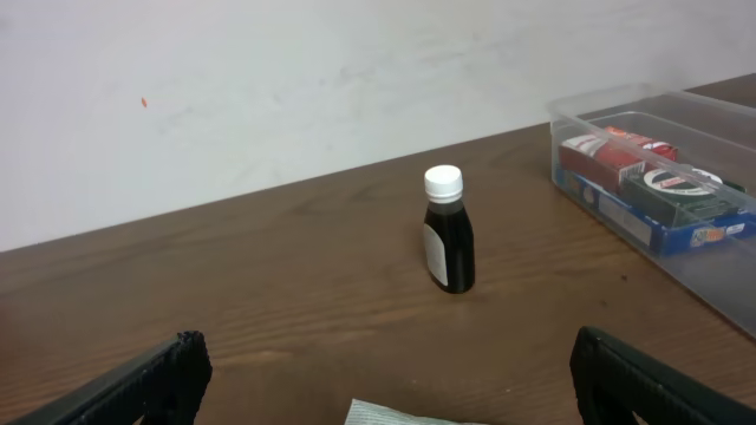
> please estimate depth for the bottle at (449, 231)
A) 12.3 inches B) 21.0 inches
A
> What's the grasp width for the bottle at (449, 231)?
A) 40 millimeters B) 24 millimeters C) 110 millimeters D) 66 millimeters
A
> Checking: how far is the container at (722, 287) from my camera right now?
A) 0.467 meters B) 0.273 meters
B
